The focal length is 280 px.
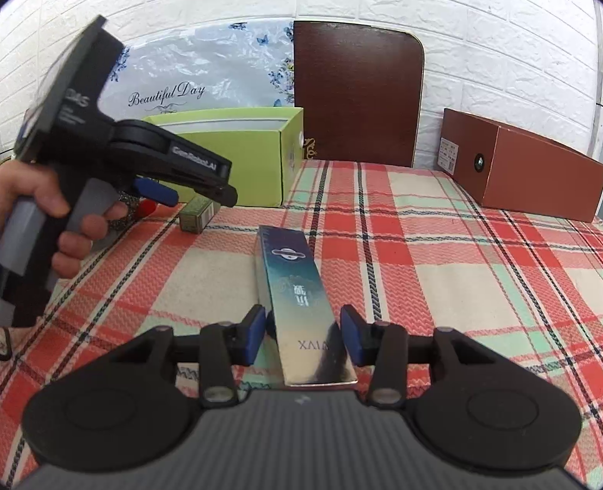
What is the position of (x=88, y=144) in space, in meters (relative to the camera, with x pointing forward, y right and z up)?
(0.115, -0.115, 0.054)

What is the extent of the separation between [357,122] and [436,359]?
17.14 inches

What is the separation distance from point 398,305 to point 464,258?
0.101m

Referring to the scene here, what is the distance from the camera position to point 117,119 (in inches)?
17.93

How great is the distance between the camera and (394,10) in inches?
13.37

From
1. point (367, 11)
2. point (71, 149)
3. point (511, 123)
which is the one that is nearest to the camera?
point (71, 149)

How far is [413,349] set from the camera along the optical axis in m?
0.086

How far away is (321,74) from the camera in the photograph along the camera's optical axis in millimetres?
401

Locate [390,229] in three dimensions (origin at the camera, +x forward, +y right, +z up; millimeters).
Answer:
(287, 93, 16)

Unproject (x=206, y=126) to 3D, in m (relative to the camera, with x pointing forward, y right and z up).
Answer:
(0.418, -0.154, 0.192)

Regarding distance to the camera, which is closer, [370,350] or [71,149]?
[370,350]

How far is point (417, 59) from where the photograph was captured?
1.203 ft

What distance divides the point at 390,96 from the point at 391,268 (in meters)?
0.320

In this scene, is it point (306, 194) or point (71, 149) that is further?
point (306, 194)

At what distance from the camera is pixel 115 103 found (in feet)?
1.428

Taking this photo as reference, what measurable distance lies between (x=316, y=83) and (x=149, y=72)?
0.311 m

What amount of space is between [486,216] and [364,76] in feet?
0.927

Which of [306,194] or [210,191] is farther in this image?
[306,194]

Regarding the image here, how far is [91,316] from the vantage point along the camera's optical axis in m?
0.170

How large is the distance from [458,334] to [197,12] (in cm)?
58.0

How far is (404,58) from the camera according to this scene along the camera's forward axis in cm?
36.9

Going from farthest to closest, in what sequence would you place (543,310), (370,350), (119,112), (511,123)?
(119,112)
(511,123)
(543,310)
(370,350)

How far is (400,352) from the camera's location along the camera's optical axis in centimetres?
7.5
